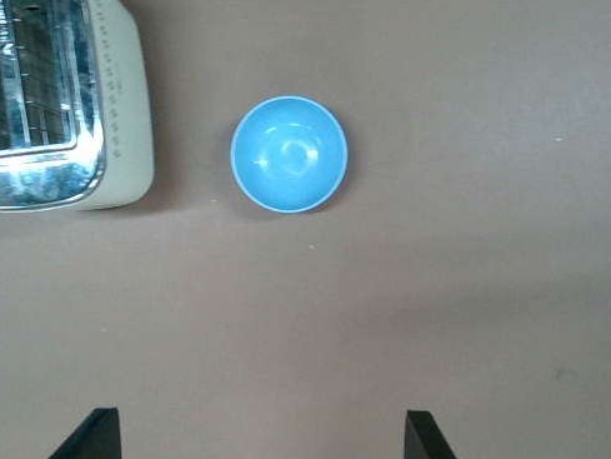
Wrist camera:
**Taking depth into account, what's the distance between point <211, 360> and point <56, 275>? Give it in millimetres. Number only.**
234

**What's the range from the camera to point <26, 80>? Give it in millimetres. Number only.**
458

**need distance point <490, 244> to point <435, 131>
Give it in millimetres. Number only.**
161

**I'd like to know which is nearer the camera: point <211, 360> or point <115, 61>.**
point <115, 61>

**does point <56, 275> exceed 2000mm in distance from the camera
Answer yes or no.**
no

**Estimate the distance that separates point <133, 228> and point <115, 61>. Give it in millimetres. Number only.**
216

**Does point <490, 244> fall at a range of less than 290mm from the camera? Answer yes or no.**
no

